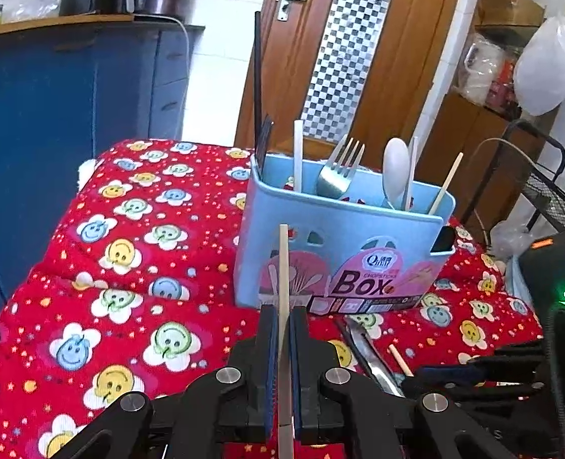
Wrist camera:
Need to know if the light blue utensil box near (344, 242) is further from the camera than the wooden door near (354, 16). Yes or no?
No
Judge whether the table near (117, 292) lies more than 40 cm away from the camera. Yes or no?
No
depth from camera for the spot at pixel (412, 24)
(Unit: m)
1.119 m
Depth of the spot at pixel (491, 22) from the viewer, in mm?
843 mm
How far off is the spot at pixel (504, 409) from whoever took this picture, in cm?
10.8 cm
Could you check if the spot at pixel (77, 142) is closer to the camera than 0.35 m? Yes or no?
No
